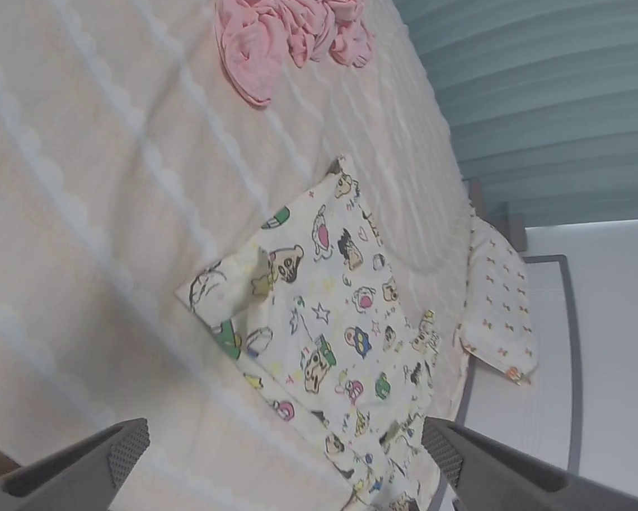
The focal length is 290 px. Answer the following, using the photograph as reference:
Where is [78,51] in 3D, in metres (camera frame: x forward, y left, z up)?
(0.150, 0.175, 0.162)

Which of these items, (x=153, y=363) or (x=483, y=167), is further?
(x=483, y=167)

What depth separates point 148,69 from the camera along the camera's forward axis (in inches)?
7.77

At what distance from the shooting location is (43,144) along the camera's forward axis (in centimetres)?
13.4

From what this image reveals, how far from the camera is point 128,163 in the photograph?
0.182 meters

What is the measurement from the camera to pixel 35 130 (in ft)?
0.424

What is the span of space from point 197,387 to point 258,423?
8.3 cm

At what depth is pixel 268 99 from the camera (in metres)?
0.300

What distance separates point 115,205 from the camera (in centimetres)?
17.1

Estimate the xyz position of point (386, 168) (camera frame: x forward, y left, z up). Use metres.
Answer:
(0.531, -0.127, 0.162)

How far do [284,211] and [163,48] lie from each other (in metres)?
0.196

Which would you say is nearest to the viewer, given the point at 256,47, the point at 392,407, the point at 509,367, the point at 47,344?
the point at 47,344

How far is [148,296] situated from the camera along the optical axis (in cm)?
18.4

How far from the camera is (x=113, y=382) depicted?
0.506 feet

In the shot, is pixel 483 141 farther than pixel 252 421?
Yes

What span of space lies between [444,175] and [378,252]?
68.2cm

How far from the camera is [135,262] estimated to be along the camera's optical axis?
0.180m

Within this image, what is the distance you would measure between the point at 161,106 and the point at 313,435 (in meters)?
0.372

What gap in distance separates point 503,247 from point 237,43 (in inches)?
52.28

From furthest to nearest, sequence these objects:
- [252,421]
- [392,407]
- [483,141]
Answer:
[483,141], [392,407], [252,421]

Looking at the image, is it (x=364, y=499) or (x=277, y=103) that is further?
(x=364, y=499)

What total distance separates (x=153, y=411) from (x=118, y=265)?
110mm

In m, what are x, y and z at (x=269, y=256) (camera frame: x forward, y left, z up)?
(0.271, 0.047, 0.000)
